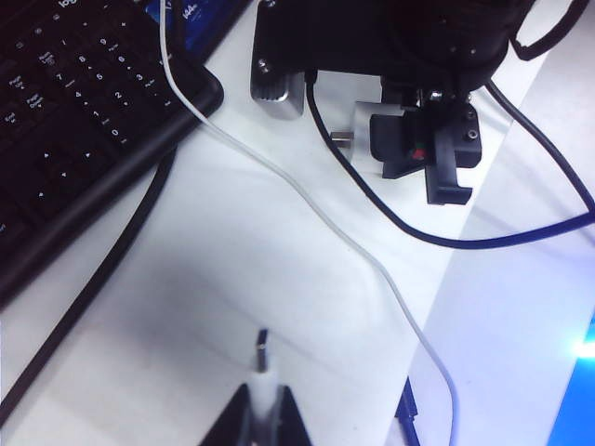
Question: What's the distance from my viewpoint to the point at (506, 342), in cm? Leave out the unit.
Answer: 33.0

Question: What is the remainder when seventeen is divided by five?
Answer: The remainder is two.

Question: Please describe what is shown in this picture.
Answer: The picture shows a white surface with part of a black keyboard, a dark mechanical device with metal parts, and several black and white cables, along with a blurry gripper tip at the bottom edge.

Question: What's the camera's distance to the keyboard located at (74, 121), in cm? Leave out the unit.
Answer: 28.4

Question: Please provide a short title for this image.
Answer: Robotic Equipment and Cables on a White Surface

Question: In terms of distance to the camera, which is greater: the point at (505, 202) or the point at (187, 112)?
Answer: point at (505, 202)

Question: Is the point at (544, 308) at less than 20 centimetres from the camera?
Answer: No.

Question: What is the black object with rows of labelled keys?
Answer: It is a computer keyboard.

